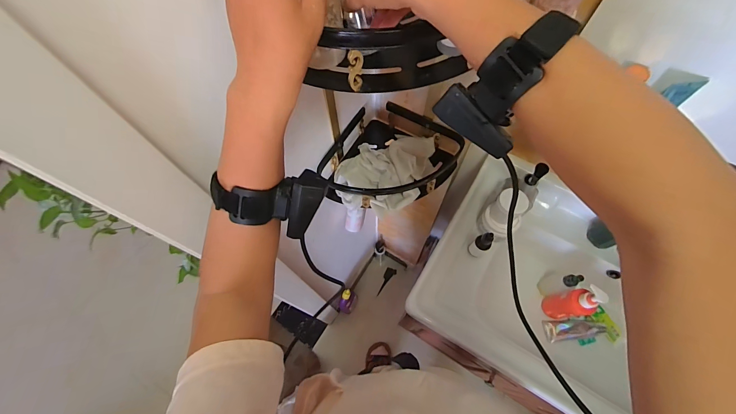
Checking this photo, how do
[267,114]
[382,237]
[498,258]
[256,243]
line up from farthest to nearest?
[382,237], [498,258], [256,243], [267,114]

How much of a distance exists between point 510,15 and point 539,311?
826mm

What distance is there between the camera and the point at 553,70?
19.2 centimetres

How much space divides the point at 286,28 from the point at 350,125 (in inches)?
15.92

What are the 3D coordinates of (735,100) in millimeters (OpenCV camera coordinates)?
(838, -243, 713)

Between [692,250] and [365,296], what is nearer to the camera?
[692,250]

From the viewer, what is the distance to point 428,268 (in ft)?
2.389

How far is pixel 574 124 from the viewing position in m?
0.189

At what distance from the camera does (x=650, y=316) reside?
6.71 inches

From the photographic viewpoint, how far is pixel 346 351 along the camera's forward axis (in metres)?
1.354

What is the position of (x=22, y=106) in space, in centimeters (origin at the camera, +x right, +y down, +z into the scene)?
(-25.3, -7.4, 22.9)

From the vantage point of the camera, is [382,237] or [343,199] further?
[382,237]

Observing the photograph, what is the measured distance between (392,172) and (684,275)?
0.463m

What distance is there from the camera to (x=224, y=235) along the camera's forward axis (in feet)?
0.999

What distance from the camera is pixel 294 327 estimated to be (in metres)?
1.410

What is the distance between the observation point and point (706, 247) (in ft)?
0.522

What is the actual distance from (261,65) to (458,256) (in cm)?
65.5

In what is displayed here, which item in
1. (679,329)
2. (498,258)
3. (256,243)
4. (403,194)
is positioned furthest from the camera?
(498,258)

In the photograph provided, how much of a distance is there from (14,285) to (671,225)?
2.238 m

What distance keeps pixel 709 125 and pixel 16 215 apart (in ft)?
8.933

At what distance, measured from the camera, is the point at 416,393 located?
0.307 m

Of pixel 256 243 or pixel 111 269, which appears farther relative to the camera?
pixel 111 269

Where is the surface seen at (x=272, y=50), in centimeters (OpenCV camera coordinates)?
(-6.8, -11.2, 22.3)
